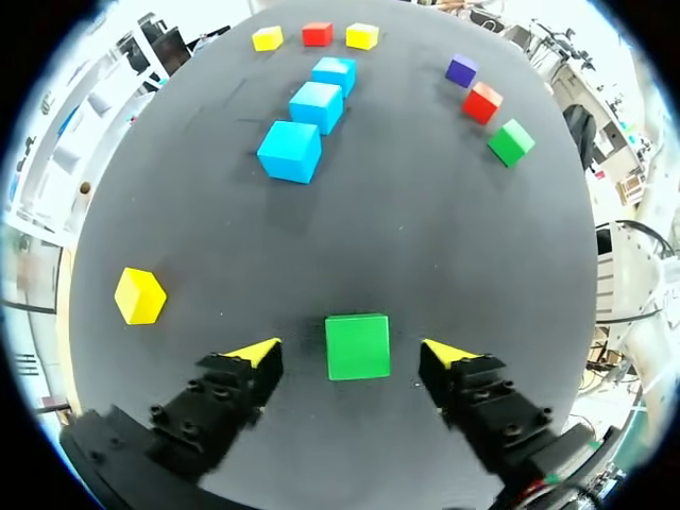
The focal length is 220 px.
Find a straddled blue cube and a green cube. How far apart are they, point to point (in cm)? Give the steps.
Straddled blue cube: at (289, 153), depth ~ 11.6 cm
Green cube: at (357, 339), depth ~ 9.8 cm
Gap across the image ~ 10.5 cm
Depth gap = 11.6 - 9.8 = 1.8 cm
Total distance = sqrt(gap across the image**2 + depth gap**2) = sqrt(10.5**2 + 1.8**2) = 10.7 cm
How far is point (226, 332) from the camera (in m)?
0.12
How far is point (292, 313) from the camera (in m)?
0.13
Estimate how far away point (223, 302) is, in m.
0.13
